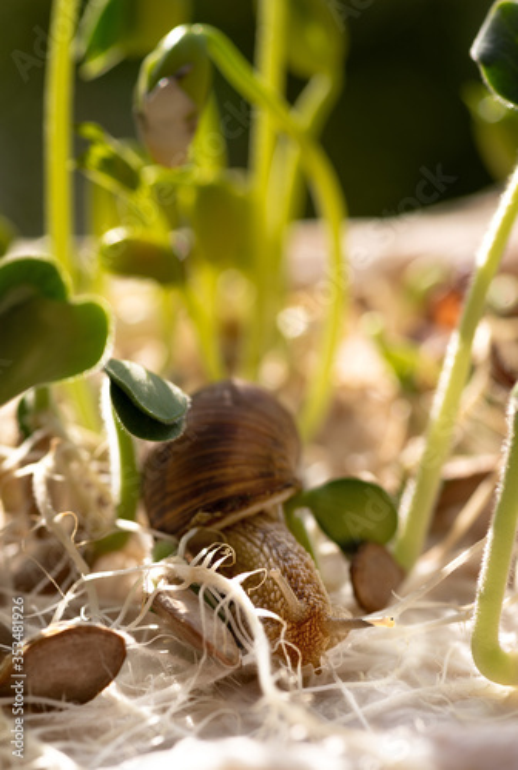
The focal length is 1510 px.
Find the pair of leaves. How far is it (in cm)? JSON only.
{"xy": [350, 512], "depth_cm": 16.7}
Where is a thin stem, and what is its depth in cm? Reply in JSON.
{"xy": [326, 207], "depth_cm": 21.8}
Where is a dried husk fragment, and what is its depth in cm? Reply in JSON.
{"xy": [375, 576], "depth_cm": 16.6}
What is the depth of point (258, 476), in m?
0.161
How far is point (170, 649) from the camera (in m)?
0.153
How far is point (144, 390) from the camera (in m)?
0.148
